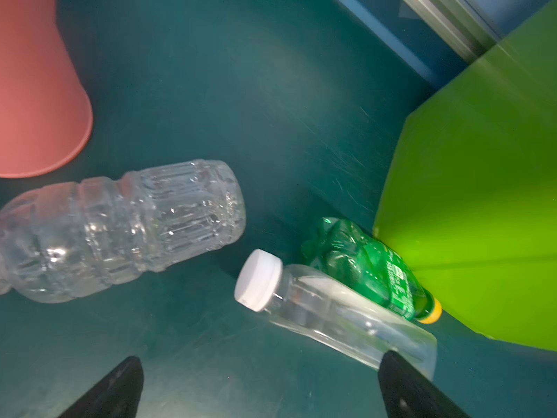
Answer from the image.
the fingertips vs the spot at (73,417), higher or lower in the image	Higher
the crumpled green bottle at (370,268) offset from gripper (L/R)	Right 9.4 cm
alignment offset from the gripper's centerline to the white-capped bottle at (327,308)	Right 4.8 cm and down 2.9 cm
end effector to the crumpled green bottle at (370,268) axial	9.5 cm
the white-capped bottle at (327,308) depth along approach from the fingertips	5.6 cm
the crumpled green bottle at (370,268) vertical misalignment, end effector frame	Down 2.7 cm
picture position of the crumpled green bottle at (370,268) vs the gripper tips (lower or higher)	Higher
